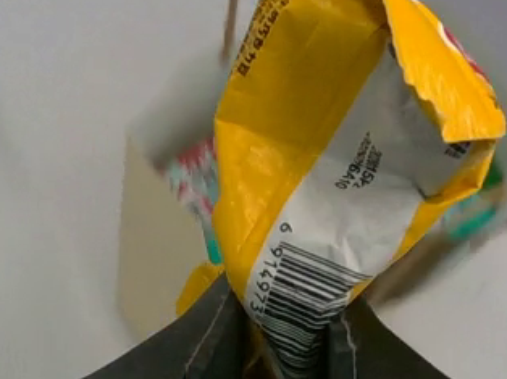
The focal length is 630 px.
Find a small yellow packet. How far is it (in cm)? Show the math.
Pixel: (359, 121)
Opposite edges: (215, 132), (450, 205)
Span in pixels = sqrt((450 - 215)^2 + (205 - 132)^2) = 246 px
Real span: about 4.3 cm
Distance = focal length * real span / span in pixels = 630 * 4.3 / 246 = 11.0 cm
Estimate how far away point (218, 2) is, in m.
0.689
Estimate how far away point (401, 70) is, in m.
0.095
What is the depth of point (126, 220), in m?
0.352
